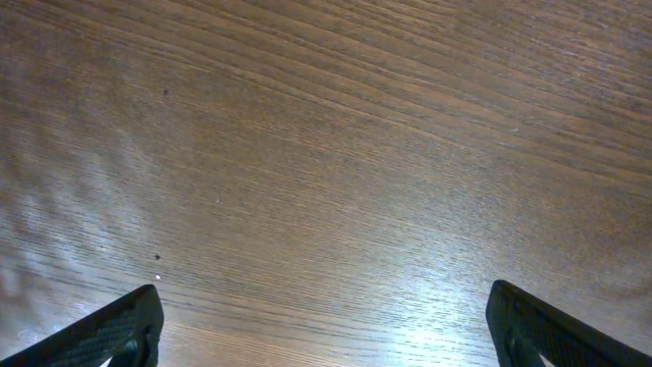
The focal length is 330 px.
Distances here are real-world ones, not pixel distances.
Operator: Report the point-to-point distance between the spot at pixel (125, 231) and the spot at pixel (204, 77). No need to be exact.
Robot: The Euclidean distance from the spot at pixel (125, 231) to the spot at pixel (204, 77) measures 11 centimetres.
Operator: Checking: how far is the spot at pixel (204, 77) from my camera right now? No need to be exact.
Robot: The estimated depth of the spot at pixel (204, 77) from the camera is 17 centimetres.
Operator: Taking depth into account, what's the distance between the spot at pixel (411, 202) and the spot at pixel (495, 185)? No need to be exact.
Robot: In the real scene, the spot at pixel (411, 202) and the spot at pixel (495, 185) are separated by 5 centimetres, point to point.
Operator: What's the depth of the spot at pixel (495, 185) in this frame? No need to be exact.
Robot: In this image, the depth of the spot at pixel (495, 185) is roughly 19 centimetres.
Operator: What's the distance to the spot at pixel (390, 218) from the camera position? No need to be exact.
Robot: The spot at pixel (390, 218) is at a depth of 20 centimetres.
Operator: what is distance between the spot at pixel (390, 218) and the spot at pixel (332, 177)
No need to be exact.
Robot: Going straight from the spot at pixel (390, 218) to the spot at pixel (332, 177) covers 4 centimetres.
